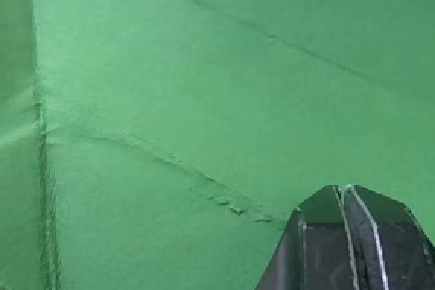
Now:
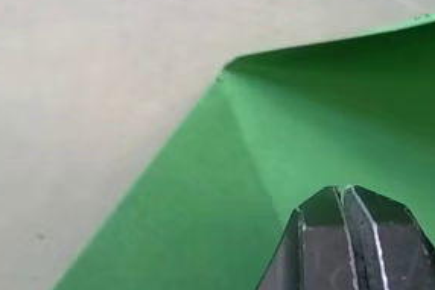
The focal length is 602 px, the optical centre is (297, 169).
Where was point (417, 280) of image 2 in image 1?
on the gripper
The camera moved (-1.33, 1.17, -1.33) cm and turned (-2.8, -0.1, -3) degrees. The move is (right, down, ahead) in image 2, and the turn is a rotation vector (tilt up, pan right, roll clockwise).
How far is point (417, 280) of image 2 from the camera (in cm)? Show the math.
Match in image 1: it moves with the camera, so can't triangulate
Depth ≈ 6.7 cm
